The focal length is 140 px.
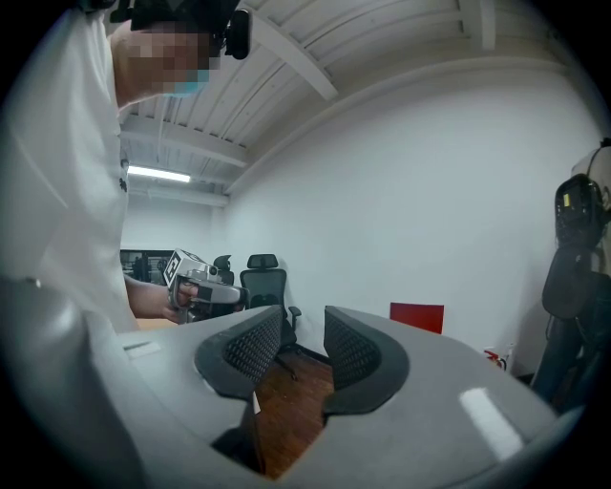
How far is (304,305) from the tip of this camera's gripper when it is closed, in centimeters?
108.4

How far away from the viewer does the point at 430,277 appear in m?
0.639

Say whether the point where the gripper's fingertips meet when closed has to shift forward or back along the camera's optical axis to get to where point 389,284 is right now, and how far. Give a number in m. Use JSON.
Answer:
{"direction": "forward", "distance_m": 0.659}

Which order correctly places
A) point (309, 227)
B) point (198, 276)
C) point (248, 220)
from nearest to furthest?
point (198, 276), point (309, 227), point (248, 220)

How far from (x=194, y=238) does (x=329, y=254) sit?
2.122 m

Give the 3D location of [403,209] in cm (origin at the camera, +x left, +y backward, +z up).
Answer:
(-57.3, -74.9, 19.6)

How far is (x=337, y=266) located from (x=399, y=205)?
0.558 meters

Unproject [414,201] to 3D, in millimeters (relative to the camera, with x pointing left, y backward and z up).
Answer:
(-630, -708, 243)

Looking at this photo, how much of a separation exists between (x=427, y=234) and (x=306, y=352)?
1.245 m

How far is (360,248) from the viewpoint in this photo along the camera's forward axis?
888mm

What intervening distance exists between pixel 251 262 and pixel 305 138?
1223 millimetres

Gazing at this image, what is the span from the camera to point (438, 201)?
623 mm

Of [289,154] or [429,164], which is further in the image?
[289,154]

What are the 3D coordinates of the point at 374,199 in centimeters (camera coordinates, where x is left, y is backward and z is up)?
(-43.6, -85.1, 27.9)

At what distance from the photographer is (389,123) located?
75.9 centimetres

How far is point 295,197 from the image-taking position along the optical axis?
4.037ft

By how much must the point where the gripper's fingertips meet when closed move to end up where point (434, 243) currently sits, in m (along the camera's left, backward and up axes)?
(-0.712, -0.532, 0.051)

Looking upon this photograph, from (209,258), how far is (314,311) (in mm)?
1941

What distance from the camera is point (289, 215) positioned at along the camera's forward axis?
125.7 centimetres

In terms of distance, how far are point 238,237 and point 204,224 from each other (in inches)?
33.47

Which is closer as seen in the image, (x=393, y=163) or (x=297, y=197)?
(x=393, y=163)

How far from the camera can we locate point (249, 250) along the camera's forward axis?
158.7cm

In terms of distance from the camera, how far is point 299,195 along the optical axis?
1.208 m

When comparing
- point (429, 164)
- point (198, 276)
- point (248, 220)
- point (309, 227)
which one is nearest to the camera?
point (198, 276)

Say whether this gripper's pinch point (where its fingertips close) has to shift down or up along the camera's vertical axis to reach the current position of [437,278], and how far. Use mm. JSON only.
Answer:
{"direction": "down", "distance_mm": 141}

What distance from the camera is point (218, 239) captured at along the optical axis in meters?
2.052
